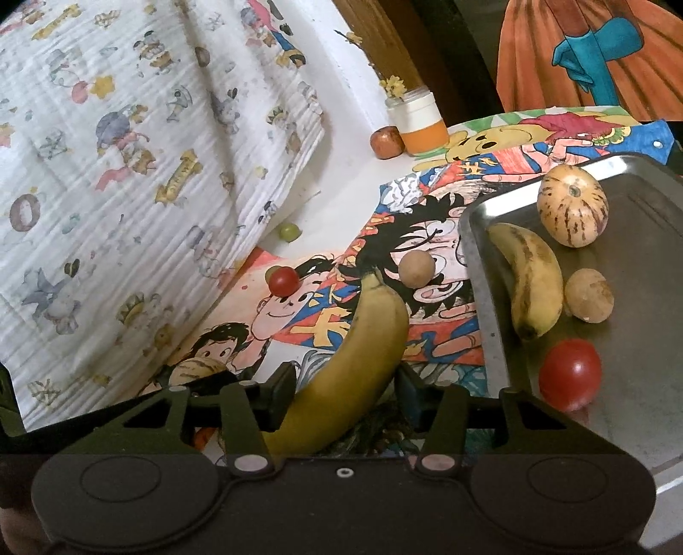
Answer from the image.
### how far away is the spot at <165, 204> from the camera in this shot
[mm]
Around 280 millimetres.

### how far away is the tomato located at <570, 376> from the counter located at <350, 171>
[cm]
Around 51.1 centimetres.

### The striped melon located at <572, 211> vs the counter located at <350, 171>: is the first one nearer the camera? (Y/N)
Y.

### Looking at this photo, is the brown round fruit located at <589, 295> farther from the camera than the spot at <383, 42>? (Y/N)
N.

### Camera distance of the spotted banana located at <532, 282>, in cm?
Around 14.1 centimetres.

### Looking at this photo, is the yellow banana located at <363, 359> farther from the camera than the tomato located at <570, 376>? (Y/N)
Y.

